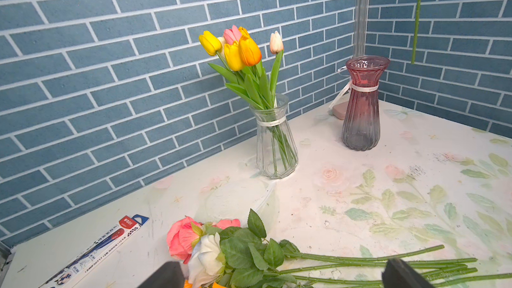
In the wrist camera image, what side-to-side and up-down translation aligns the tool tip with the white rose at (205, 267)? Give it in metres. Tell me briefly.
Go 0.111 m to the left and 0.204 m down.
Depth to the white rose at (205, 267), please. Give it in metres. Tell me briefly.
It's about 0.310 m away.
